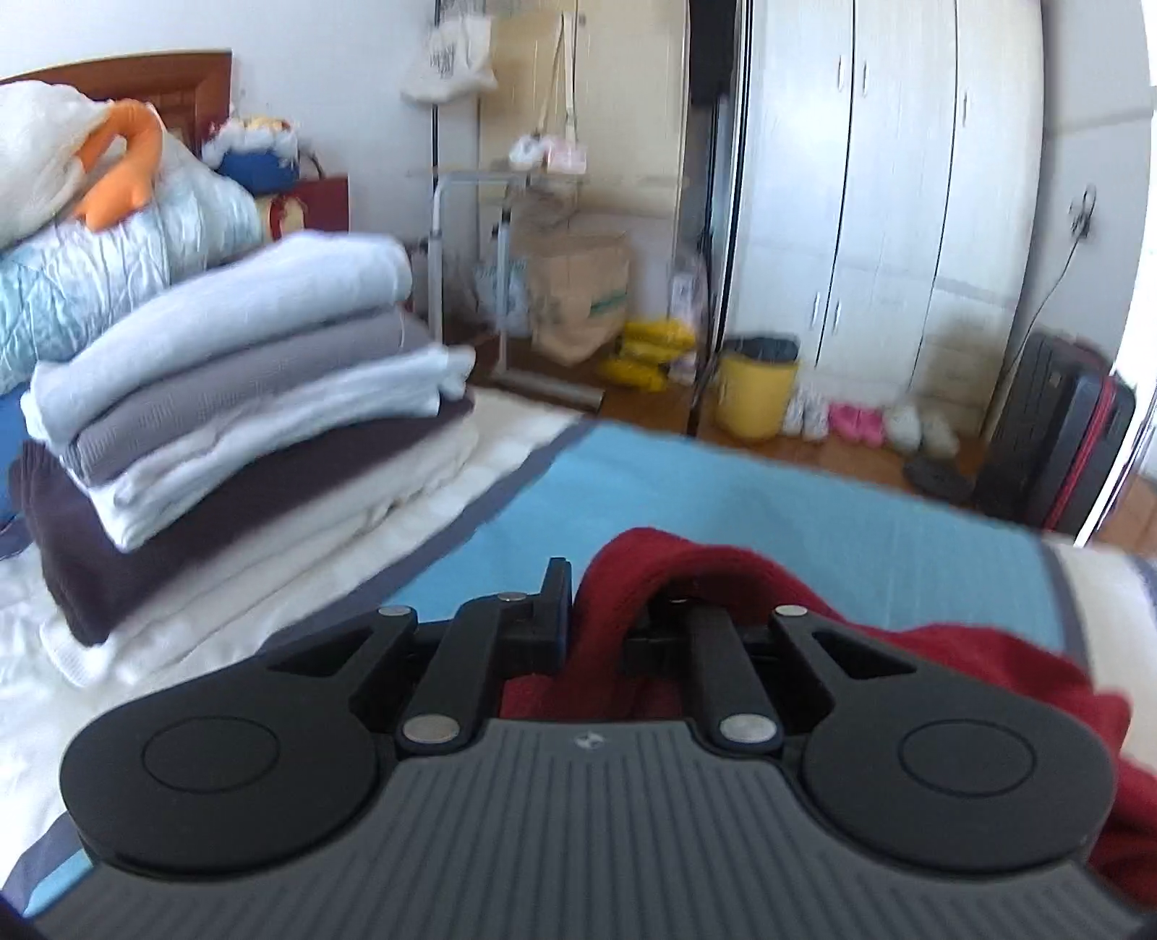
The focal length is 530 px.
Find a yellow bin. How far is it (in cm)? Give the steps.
Position in the image: (753, 390)
Endpoints: (740, 438), (765, 340)
Size in pixels = √((765 − 740)² + (438 − 340)²) = 101 px
Real size ≈ 28.7 cm
Depth = focal length × real size / size in pixels = 530 × 28.7 / 101 = 150.6 cm
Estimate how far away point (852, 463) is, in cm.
142.1
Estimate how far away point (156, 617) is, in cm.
22.6
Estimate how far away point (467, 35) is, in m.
1.256
